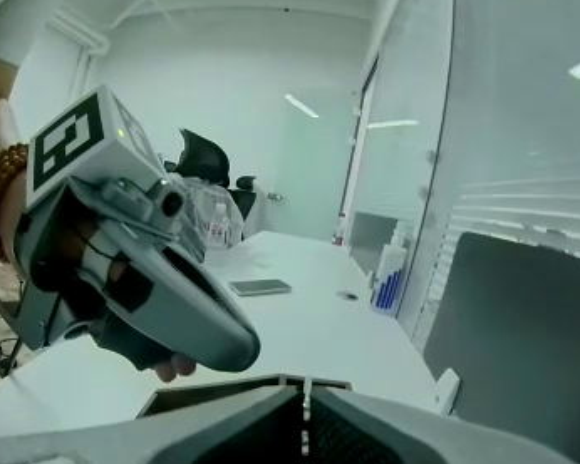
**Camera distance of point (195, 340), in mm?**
Point (195, 340) is at a depth of 113 millimetres.

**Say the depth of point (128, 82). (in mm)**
Looking through the camera, point (128, 82) is about 2714 millimetres away.

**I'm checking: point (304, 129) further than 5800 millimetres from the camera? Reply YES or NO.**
NO

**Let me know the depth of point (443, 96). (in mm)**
Along the camera's viewing axis, point (443, 96) is 511 millimetres out.

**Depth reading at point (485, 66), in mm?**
As far as I can tell, point (485, 66) is 354 millimetres from the camera.

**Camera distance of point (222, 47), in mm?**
From the lens, point (222, 47) is about 2461 millimetres away.

